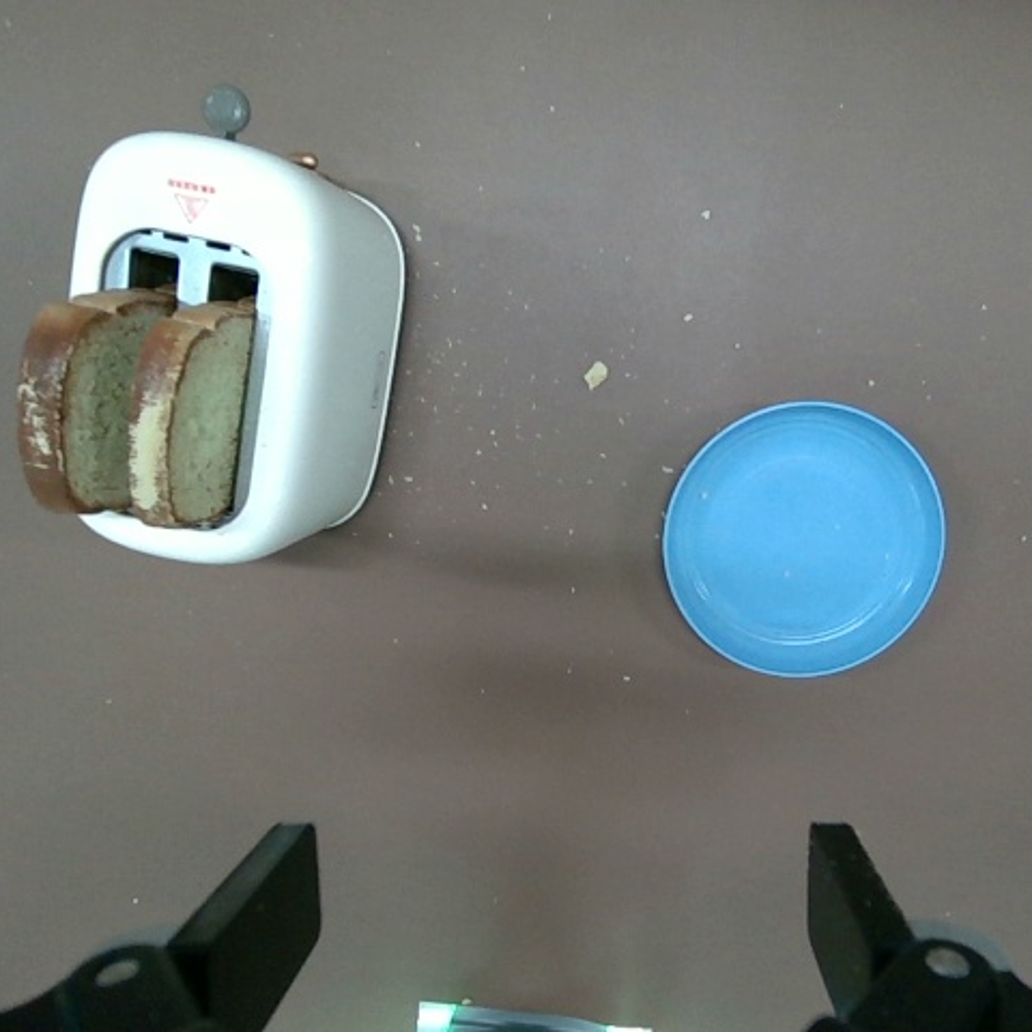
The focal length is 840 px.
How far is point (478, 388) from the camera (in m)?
0.592
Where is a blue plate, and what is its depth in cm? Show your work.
Position in the image: (805, 532)
Endpoints: (665, 539), (944, 539)
Size in the image = 944 − 665 = 279 px
Real size ≈ 19.9 cm
Distance = focal length × real size / size in the image = 840 × 19.9 / 279 = 59.9 cm
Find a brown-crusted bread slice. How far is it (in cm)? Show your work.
Position in the image: (82, 345)
Endpoints: (57, 511), (107, 291)
Size in the image = √((107 − 57)² + (511 − 291)²) = 226 px
Real size ≈ 10.6 cm
Distance = focal length × real size / size in the image = 840 × 10.6 / 226 = 39.4 cm
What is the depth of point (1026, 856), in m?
0.656
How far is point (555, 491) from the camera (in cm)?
60.6
